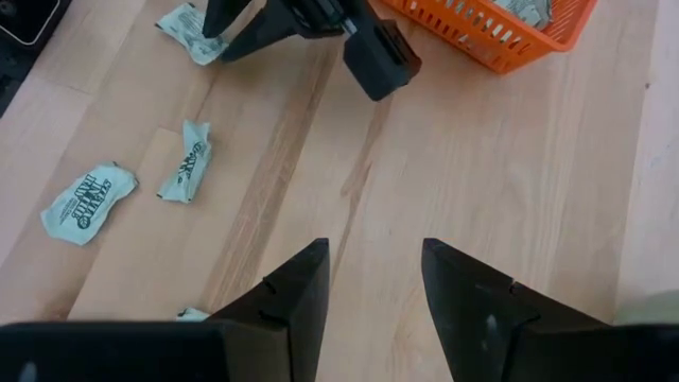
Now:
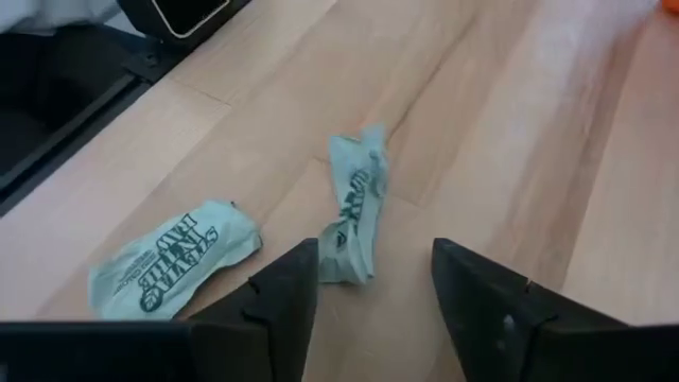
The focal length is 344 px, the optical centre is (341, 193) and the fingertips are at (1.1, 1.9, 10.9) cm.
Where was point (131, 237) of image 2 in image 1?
[57, 192]
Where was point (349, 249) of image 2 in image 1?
[182, 187]
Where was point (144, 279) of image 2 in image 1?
[75, 213]
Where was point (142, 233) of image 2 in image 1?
[64, 189]
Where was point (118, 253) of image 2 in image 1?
[53, 203]
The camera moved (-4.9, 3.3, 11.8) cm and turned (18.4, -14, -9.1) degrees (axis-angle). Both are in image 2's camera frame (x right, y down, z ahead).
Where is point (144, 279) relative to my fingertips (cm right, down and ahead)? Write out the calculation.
Match in image 1: (75, 213)
Lens distortion: small, but the shift is too small to rely on once the turn is undone
Estimated depth ≈ 11.1 cm
Right of the camera = (x - centre x) × depth / focal length = (144 - 341) × 11.1 / 344 = -6.4 cm
Down from the camera = (y - centre y) × depth / focal length = (279 - 193) × 11.1 / 344 = 2.8 cm
From the fingertips = (right, down, depth) - fingertips = (-6.4, 2.8, 11.1) - (1.1, 1.9, 10.9) = (-7.5, 0.9, 0.2) cm
Between the fingers? no
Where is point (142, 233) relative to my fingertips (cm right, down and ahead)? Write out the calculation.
Match in image 1: (64, 189)
Lens distortion: small, but the shift is too small to rely on once the turn is undone
Estimated depth ≈ 12.3 cm
Right of the camera = (x - centre x) × depth / focal length = (142 - 341) × 12.3 / 344 = -7.1 cm
Down from the camera = (y - centre y) × depth / focal length = (233 - 193) × 12.3 / 344 = 1.4 cm
From the fingertips = (right, down, depth) - fingertips = (-7.1, 1.4, 12.3) - (1.1, 1.9, 10.9) = (-8.2, -0.5, 1.4) cm
Between the fingers? no
